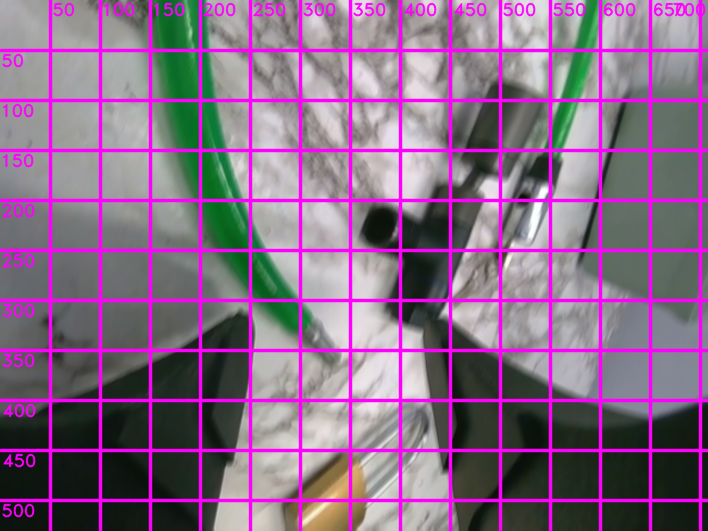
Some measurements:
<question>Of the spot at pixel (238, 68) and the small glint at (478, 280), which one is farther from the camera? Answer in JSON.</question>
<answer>{"estimate": "small glint at (478, 280)"}</answer>
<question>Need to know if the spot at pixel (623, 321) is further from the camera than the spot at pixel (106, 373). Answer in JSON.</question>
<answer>{"estimate": true}</answer>
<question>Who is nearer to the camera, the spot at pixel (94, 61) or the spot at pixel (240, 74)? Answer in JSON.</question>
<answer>{"estimate": "spot at pixel (94, 61)"}</answer>
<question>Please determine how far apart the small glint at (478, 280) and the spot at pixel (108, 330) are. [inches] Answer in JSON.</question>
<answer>{"estimate_in": 9.1}</answer>
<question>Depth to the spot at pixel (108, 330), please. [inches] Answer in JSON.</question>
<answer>{"estimate_in": 5.1}</answer>
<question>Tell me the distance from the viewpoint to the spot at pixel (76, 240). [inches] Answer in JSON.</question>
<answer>{"estimate_in": 4.5}</answer>
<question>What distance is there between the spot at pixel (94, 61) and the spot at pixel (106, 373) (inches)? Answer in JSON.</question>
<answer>{"estimate_in": 3.5}</answer>
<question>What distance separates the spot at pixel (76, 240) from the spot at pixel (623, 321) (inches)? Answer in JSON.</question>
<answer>{"estimate_in": 35.2}</answer>
